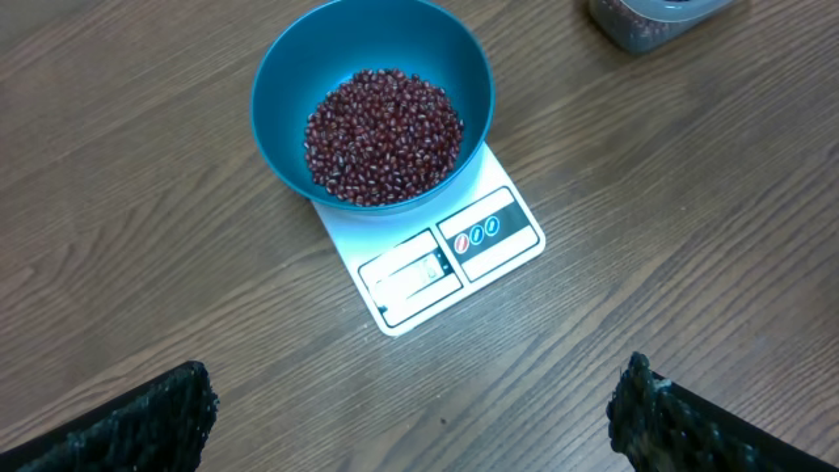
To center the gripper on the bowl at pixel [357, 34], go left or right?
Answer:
left
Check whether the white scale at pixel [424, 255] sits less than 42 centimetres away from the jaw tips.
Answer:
yes
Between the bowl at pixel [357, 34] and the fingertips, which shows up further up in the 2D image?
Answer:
the bowl at pixel [357, 34]
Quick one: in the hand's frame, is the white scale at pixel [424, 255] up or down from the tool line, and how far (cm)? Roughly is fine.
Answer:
down by 9 centimetres
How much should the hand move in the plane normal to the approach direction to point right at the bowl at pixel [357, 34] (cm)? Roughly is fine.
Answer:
left by 5 centimetres, up by 7 centimetres
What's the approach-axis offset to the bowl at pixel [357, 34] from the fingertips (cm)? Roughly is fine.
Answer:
30 centimetres
